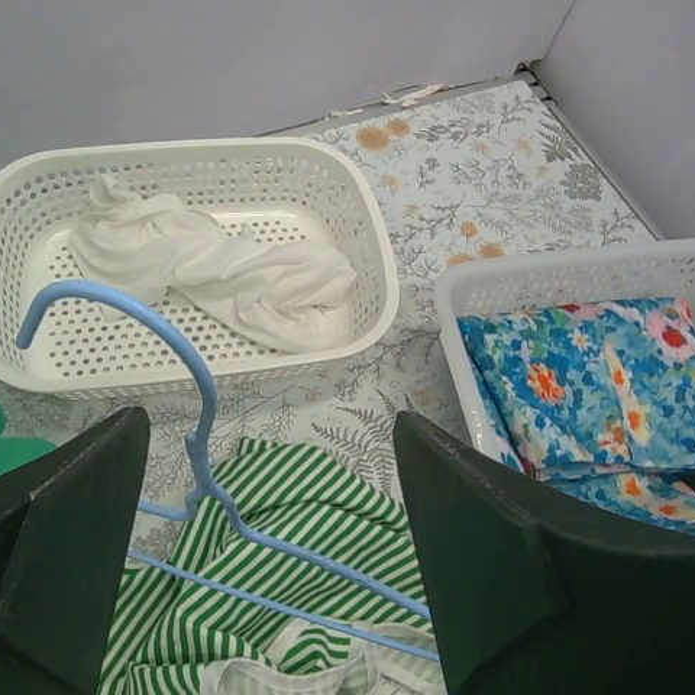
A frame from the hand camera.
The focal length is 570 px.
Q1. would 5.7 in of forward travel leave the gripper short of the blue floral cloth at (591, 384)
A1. Yes

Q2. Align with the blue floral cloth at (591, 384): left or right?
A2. right

